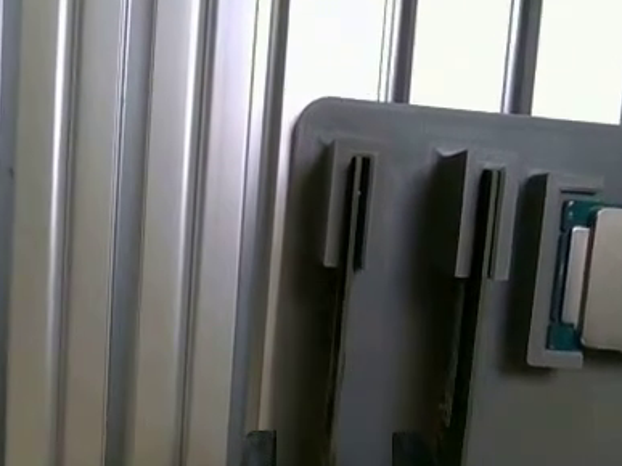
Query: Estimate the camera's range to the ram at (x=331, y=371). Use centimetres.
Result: Approximately 19.1 cm.
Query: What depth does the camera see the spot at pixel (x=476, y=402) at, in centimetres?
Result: 19.9 cm from the camera.
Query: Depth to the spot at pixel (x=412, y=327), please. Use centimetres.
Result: It's 19.7 cm away.
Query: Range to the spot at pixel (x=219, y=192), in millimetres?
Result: Maybe 202 mm.
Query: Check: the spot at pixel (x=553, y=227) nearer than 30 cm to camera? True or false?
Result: true
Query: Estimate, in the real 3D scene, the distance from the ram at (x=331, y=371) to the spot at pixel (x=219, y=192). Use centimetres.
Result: About 6.7 cm, straight-line.
